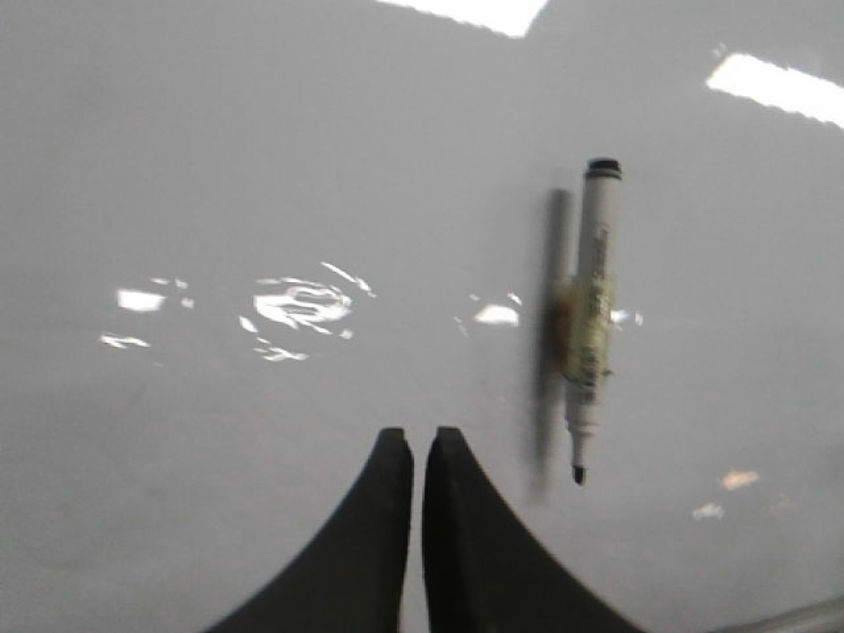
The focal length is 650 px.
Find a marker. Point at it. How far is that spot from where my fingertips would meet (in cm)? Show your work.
Where the fingertips would meet: at (420, 475), depth ~ 11.6 cm
Marker: at (594, 286), depth ~ 26.4 cm
Ahead = object depth - fingertip depth = 26.4 - 11.6 = 14.8 cm
Right of the fingertips ~ 7.0 cm
Down from the fingertips ~ -3.4 cm
Straight-line distance = sqrt(ahead**2 + right**2 + down**2) = sqrt(14.8**2 + 7.0**2 + (-3.4)**2) = 16.7 cm
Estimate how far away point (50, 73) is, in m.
0.193
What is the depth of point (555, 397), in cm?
27.6
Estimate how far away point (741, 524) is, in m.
0.329
